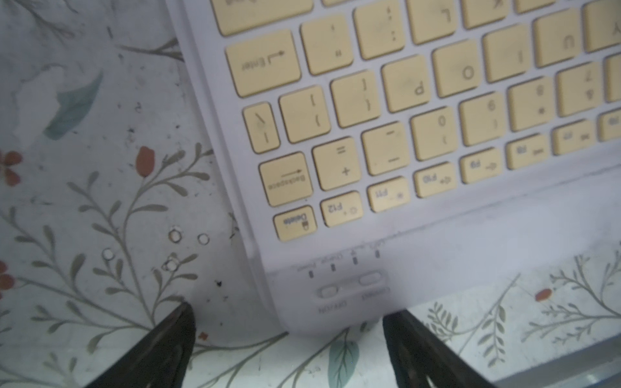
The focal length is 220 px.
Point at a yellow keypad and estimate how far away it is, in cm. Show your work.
Pixel: (302, 104)
Endpoints: (283, 119), (326, 109)
Size in pixels = sqrt((326 - 283)^2 + (119 - 109)^2) = 44 px
True size: about 1.5 cm
Depth = focal length * true size / size in pixels = 220 * 1.5 / 44 = 7.5 cm
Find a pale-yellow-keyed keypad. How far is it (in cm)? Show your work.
Pixel: (434, 131)
Endpoints: (431, 111), (438, 155)
Size in pixels = sqrt((438 - 431)^2 + (155 - 111)^2) = 45 px
True size: about 1.5 cm
Depth = focal length * true size / size in pixels = 220 * 1.5 / 45 = 7.3 cm
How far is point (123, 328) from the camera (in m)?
0.094
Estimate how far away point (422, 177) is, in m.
0.080
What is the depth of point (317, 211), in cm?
8.0
